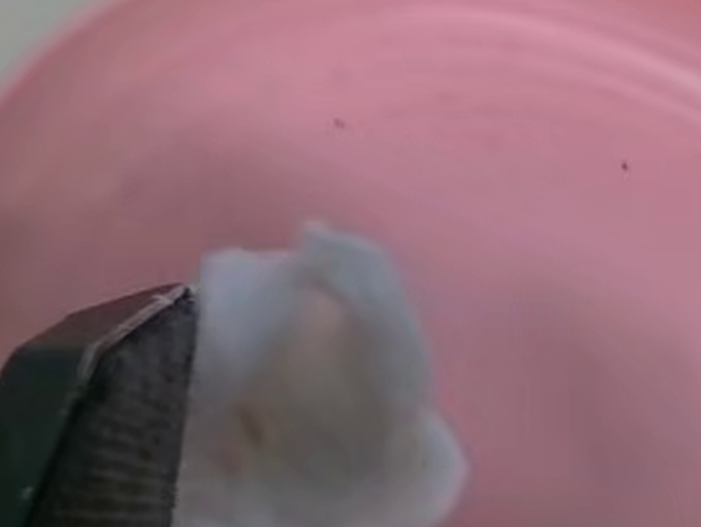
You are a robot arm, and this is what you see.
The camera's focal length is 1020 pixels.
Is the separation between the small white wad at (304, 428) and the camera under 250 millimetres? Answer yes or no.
yes
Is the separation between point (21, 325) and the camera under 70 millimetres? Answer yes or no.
no
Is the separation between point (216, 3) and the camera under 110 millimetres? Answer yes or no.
no
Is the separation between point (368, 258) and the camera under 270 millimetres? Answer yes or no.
yes
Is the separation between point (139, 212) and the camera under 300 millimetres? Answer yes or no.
yes
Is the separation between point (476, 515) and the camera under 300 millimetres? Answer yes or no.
yes
